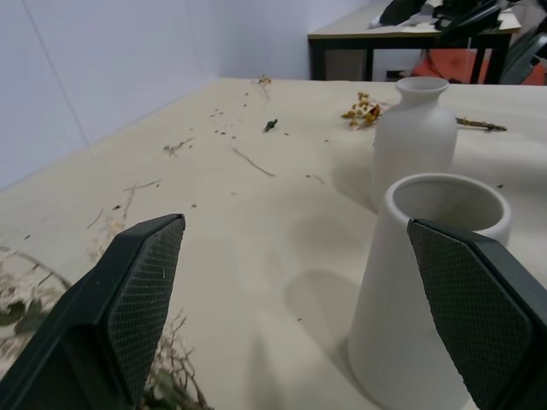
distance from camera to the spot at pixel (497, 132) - 50 centimetres.
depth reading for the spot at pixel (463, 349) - 7 centimetres.
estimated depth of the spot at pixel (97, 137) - 65 centimetres.
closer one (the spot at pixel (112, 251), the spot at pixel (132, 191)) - The spot at pixel (112, 251).
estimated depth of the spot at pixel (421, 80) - 31 centimetres.
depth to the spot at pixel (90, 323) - 6 centimetres.
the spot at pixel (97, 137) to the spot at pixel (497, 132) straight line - 70 centimetres.
